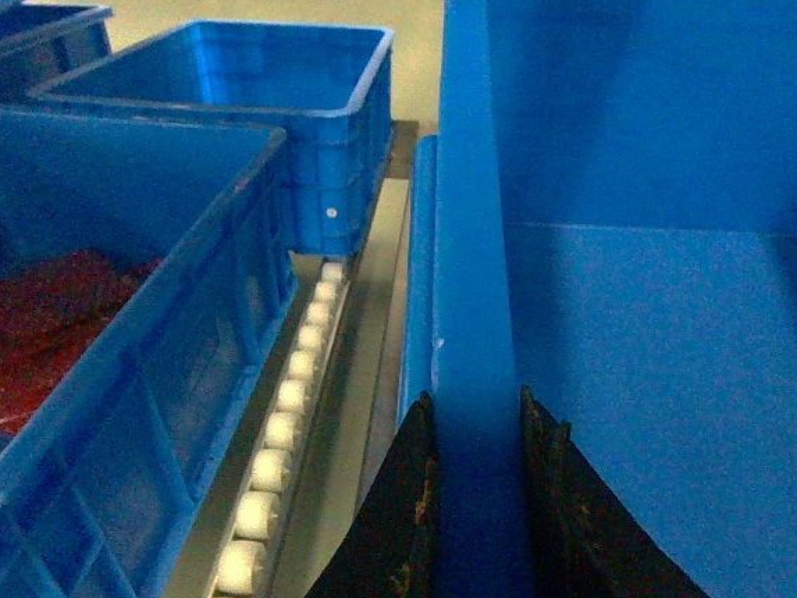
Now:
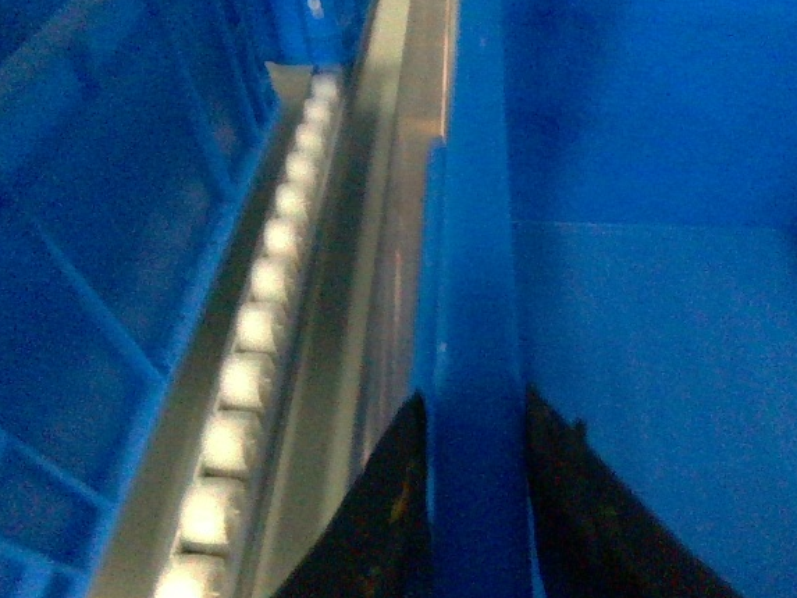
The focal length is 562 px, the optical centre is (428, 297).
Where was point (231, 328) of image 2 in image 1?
[246, 472]
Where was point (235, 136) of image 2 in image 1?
[263, 313]
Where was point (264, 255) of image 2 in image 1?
[278, 410]
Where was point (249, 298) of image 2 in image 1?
[263, 445]
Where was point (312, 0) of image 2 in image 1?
[330, 210]
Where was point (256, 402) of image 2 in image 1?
[265, 534]
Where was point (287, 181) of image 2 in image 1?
[299, 349]
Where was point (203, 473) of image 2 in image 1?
[217, 593]
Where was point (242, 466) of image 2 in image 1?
[251, 590]
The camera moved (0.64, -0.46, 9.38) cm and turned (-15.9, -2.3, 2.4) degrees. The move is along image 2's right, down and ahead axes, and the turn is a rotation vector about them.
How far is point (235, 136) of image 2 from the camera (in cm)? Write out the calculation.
Same point in image 1: (263, 313)
Lens distortion: small
Without the rotation = (263, 313) rotated by (15.9, 2.3, -2.4) degrees = (280, 162)
Parallax in x = 280 - 235 = 45 px
Pixels from centre = 280 - 428 = -148 px
Depth = (focal length * move right - pixels from centre * move ahead) / parallax = (562 * 0.64 - (-148) * 9.38) / 45 = (359.68 - (-1388.24)) / 45 = 1747.92 / 45 = 38.8 cm
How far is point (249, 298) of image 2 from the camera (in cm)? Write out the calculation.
Same point in image 1: (263, 445)
Lens distortion: small
Without the rotation = (263, 445) rotated by (15.9, 2.3, -2.4) degrees = (295, 291)
Parallax in x = 295 - 249 = 46 px
Pixels from centre = 295 - 428 = -133 px
Depth = (focal length * move right - pixels from centre * move ahead) / parallax = (562 * 0.64 - (-133) * 9.38) / 46 = (359.68 - (-1247.54)) / 46 = 1607.22 / 46 = 34.9 cm
